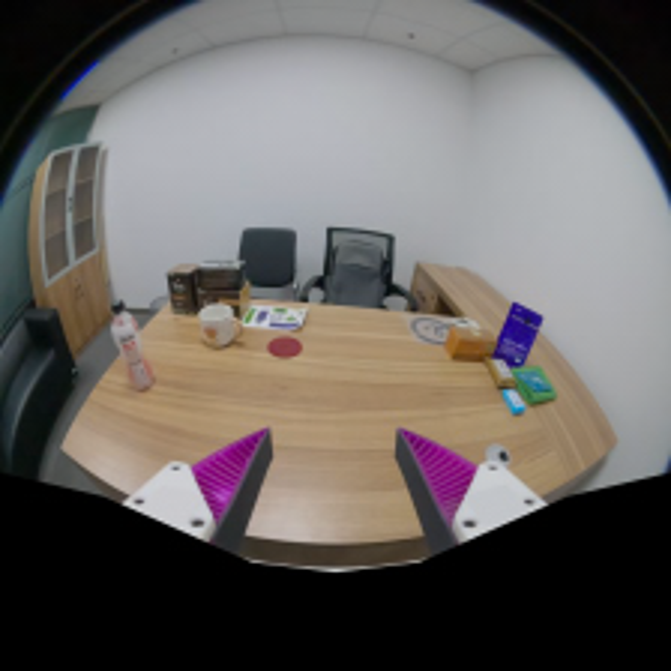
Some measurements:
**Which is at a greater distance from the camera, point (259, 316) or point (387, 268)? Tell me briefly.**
Between point (259, 316) and point (387, 268), the greater distance from the camera belongs to point (387, 268).

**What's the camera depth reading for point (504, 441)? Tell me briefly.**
Point (504, 441) sits 0.46 m from the camera.

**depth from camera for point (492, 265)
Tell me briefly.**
From the lens, point (492, 265) is about 1.43 m away.

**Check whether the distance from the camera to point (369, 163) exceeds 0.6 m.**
yep

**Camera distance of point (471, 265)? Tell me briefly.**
Point (471, 265) has a depth from the camera of 1.68 m.

